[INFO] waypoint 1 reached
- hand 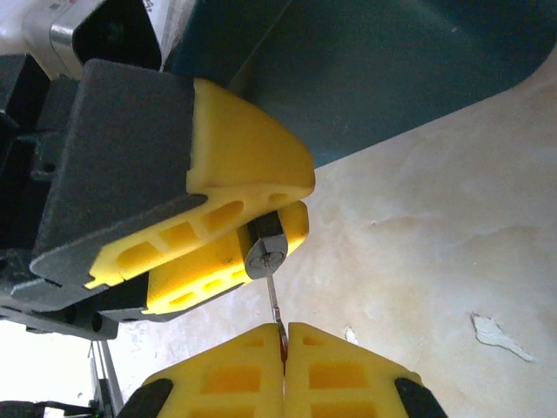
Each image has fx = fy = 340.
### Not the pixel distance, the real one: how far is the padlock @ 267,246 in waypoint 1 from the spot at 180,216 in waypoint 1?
Going straight from the padlock @ 267,246 in waypoint 1 to the spot at 180,216 in waypoint 1 covers 0.033 metres.

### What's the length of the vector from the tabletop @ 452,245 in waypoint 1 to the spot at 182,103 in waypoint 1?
A string stretched from the tabletop @ 452,245 in waypoint 1 to the spot at 182,103 in waypoint 1 would measure 0.090 metres.

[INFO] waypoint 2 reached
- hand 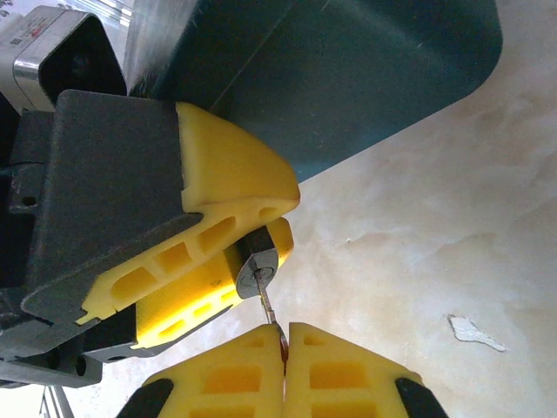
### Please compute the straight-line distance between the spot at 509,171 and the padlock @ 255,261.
distance from the spot at 509,171 to the padlock @ 255,261 is roughly 0.082 metres

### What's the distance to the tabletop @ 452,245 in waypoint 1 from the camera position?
The tabletop @ 452,245 in waypoint 1 appears at a camera distance of 0.107 metres.

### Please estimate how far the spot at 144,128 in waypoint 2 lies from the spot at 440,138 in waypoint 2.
Taking depth into account, the spot at 144,128 in waypoint 2 and the spot at 440,138 in waypoint 2 are 0.099 metres apart.

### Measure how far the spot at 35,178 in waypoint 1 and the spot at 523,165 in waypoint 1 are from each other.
Between the spot at 35,178 in waypoint 1 and the spot at 523,165 in waypoint 1, the distance is 0.133 metres.

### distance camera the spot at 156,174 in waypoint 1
The scene depth at the spot at 156,174 in waypoint 1 is 0.078 metres.

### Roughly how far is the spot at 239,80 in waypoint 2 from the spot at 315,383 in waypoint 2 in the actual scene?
The spot at 239,80 in waypoint 2 and the spot at 315,383 in waypoint 2 are 0.078 metres apart.

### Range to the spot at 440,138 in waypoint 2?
The spot at 440,138 in waypoint 2 is at a depth of 0.122 metres.

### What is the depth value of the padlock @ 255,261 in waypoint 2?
The padlock @ 255,261 in waypoint 2 lies at roughly 0.105 metres from the camera.

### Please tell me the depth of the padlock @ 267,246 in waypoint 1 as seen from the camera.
The padlock @ 267,246 in waypoint 1 is at a depth of 0.103 metres.

